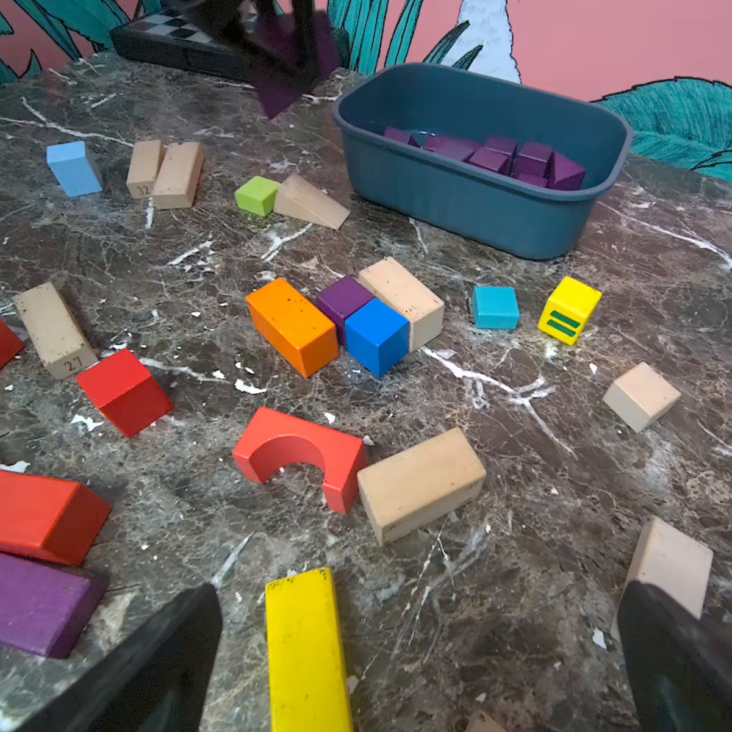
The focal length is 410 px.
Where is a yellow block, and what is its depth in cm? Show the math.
Pixel: (305, 654)
Edges: (268, 653), (342, 649)
Apparent size = √((342 − 268)² + (653 − 649)²) = 74 px
Real size ≈ 3.1 cm
Depth = focal length × real size ÷ apparent size = 410 × 3.1 ÷ 74 = 17.2 cm
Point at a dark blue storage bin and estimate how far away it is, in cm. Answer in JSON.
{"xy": [427, 97], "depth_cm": 43.4}
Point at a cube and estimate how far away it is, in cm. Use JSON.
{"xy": [122, 390], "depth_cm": 22.4}
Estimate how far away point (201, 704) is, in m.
0.088
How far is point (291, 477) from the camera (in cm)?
23.1
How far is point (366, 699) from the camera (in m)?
0.176
